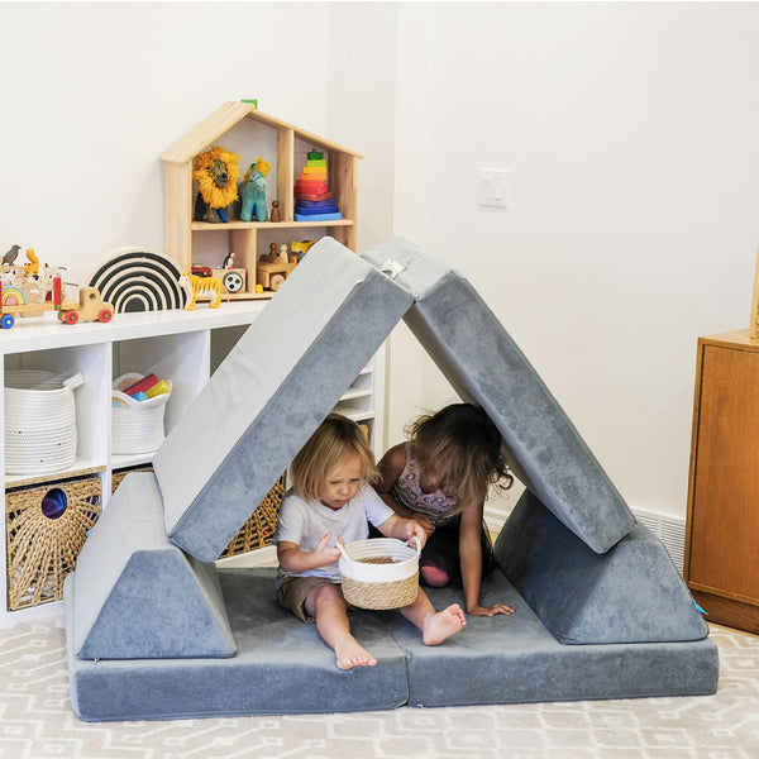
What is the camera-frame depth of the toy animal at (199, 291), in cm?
290.4
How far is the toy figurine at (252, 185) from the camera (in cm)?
313.9
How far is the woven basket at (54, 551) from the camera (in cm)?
249.6
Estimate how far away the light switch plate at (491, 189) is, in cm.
324.0
